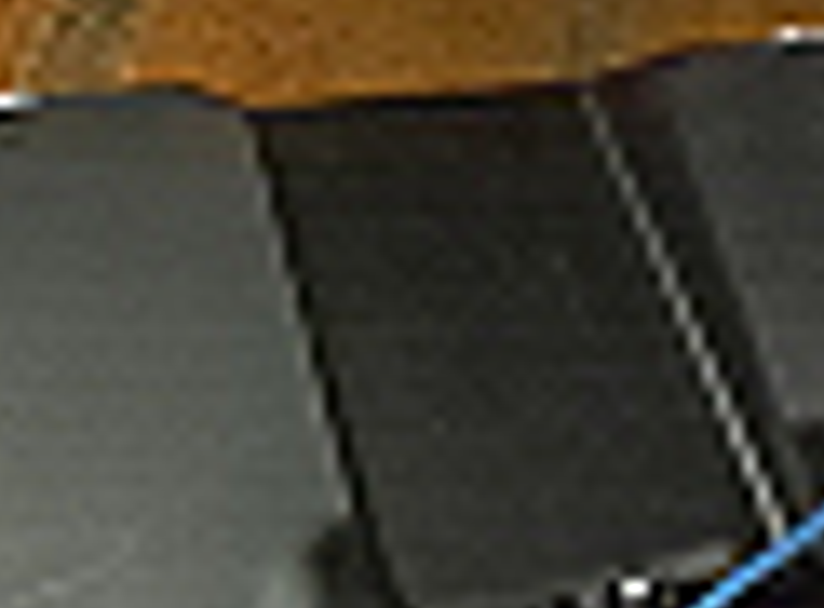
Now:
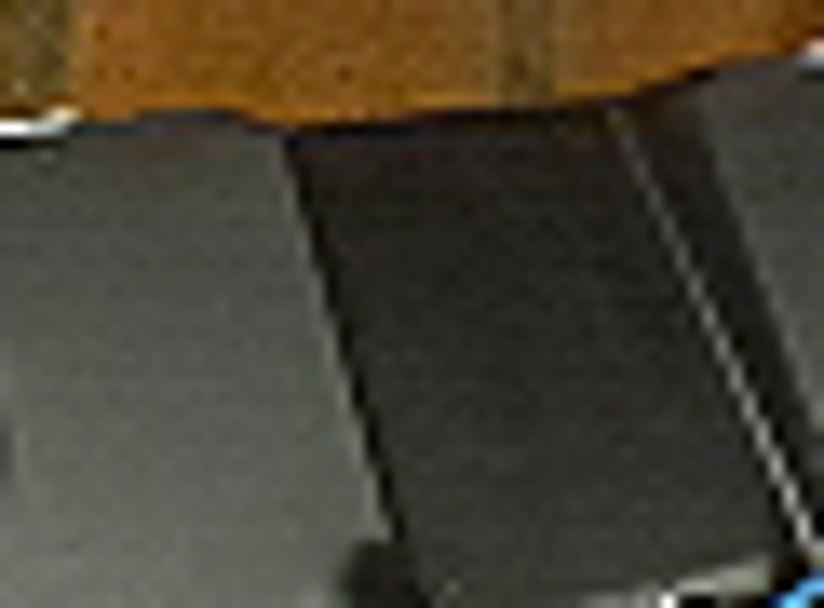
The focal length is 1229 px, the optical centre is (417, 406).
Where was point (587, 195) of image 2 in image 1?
[557, 177]
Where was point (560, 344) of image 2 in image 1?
[528, 325]
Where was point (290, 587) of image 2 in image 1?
[253, 563]
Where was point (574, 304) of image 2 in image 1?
[542, 284]
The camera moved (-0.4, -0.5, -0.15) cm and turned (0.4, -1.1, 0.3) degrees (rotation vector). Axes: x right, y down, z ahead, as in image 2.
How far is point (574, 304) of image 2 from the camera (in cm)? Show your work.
Match in image 1: (542, 284)
Lens distortion: small
Without the rotation = (542, 284) rotated by (-0.4, 1.1, -0.3) degrees = (565, 292)
Shift in y = 292 - 304 = -12 px
Pixels from centre = 292 - 406 = -114 px
Depth = (focal length × move down - pixels from centre × move ahead) / shift = (1229 × (-0.5) - (-114) × (-0.15)) / (-12) = (-614.5 - 17.1) / (-12) = -631.6 / (-12) = 52.6 cm
